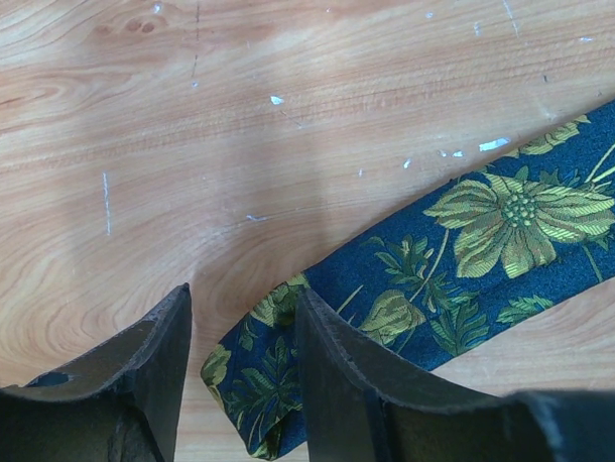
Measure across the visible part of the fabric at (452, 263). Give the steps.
Actual span ≈ 4.9 cm
Opposite edges: (419, 200), (491, 336)
Span in pixels = √((491 - 419)² + (336 - 200)²) = 154 px
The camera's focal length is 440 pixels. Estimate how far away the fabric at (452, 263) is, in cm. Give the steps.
Distance from the camera = focal length × actual span / span in pixels = 440 × 4.9 / 154 = 14.0 cm
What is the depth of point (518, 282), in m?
0.13
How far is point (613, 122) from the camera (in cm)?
12.5
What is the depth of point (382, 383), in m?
0.07
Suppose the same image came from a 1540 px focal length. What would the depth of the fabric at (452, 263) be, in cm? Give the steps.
Distance from the camera = focal length × actual span / span in pixels = 1540 × 4.9 / 154 = 49.0 cm
